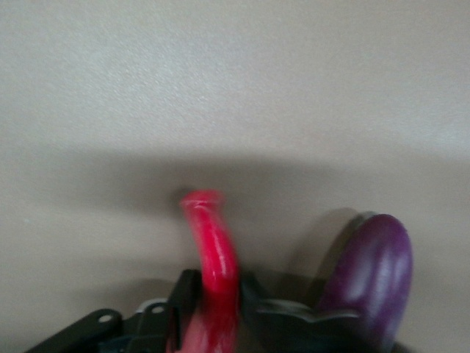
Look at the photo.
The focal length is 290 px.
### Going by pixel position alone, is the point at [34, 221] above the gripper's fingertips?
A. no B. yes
B. yes

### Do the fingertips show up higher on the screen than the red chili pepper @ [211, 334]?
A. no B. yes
B. yes

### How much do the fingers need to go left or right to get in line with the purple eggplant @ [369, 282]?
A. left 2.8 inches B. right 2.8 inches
B. right 2.8 inches

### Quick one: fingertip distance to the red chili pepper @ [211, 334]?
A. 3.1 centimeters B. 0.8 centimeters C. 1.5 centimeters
A. 3.1 centimeters

